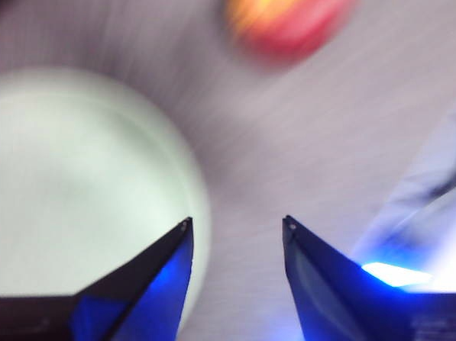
where's the apple at (290, 14) from the tool tip, lateral vertical and depth
0.032 meters right; 0.080 meters up; 0.119 meters forward

